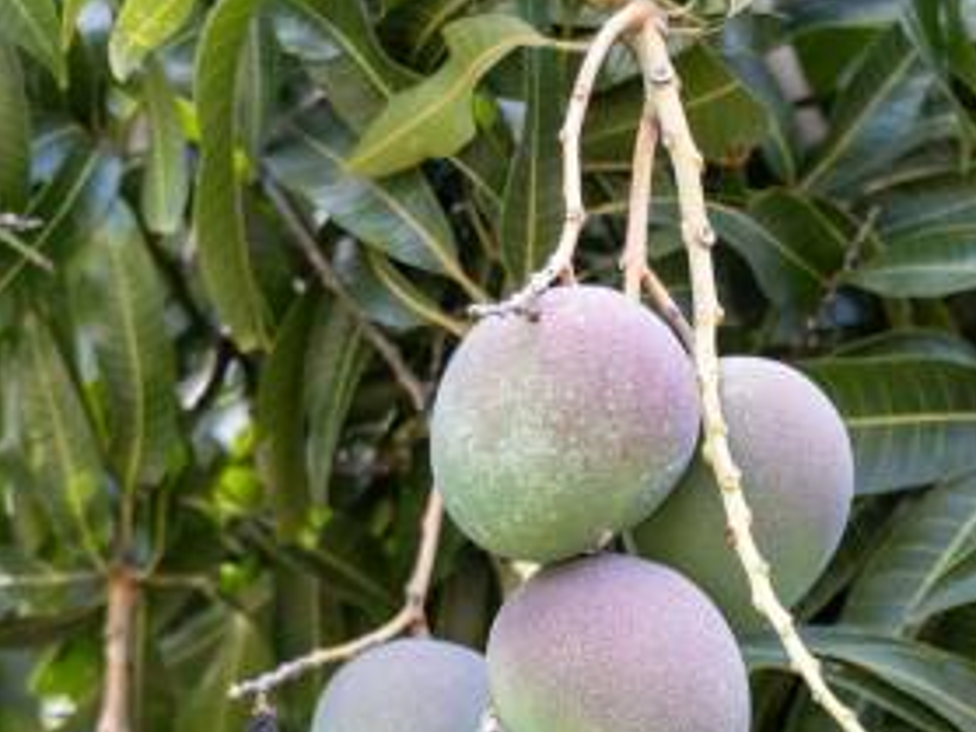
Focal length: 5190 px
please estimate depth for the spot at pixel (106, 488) 207 cm
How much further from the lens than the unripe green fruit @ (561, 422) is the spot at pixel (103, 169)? 35 cm
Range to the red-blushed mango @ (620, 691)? 165 cm
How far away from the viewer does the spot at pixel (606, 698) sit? 165 cm
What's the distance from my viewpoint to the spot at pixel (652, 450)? 165 cm
